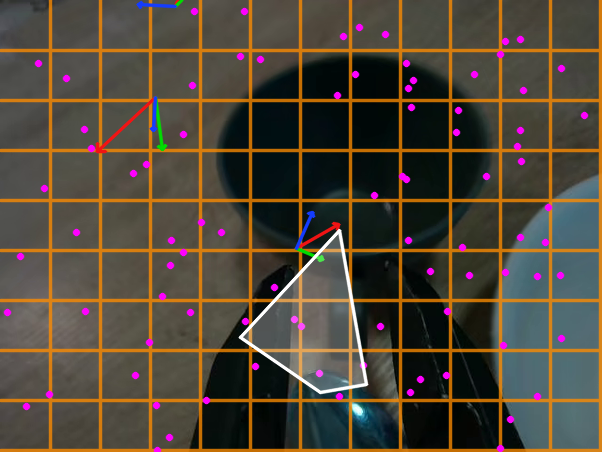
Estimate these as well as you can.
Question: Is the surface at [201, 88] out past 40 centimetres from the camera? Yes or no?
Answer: no

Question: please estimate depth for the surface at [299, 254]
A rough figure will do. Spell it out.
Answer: thirteen centimetres

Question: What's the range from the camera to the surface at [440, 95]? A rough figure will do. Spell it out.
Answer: sixteen centimetres

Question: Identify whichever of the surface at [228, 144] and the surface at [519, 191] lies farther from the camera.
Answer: the surface at [519, 191]

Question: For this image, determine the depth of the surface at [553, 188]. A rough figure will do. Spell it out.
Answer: twenty centimetres

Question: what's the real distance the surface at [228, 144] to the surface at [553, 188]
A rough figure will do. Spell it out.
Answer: seventeen centimetres

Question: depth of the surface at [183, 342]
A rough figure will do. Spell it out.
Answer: nineteen centimetres

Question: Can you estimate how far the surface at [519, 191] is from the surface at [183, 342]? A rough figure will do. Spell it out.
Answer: nineteen centimetres

